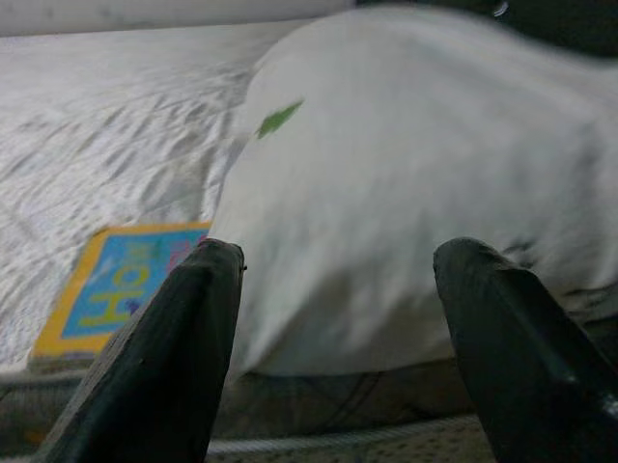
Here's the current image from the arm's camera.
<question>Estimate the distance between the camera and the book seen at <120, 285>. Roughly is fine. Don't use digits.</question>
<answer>thirty-six centimetres</answer>
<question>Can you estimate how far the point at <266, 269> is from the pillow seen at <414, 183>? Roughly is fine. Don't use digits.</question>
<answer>ten centimetres</answer>
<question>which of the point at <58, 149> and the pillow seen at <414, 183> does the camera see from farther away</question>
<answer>the point at <58, 149></answer>
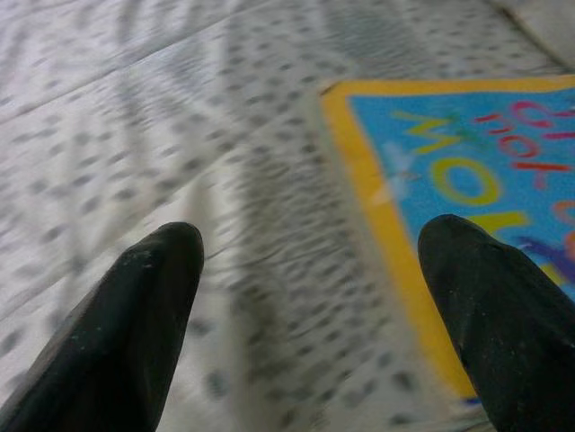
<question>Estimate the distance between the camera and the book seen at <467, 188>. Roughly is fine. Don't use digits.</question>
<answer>sixteen centimetres</answer>
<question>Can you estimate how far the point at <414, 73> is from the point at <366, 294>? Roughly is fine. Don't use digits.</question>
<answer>sixteen centimetres</answer>
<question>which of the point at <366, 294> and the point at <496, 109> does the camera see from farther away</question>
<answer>the point at <496, 109></answer>
